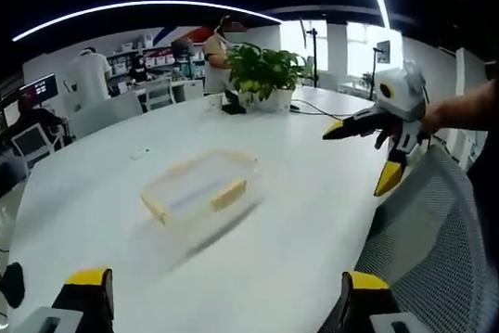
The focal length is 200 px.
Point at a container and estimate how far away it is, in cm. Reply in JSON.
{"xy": [211, 207], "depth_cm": 24.5}
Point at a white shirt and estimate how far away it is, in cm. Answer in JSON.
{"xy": [88, 68], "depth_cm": 163.7}
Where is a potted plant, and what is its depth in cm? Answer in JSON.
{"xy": [265, 75], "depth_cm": 73.8}
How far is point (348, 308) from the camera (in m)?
0.063
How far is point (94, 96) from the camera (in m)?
1.821
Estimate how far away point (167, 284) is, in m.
0.218
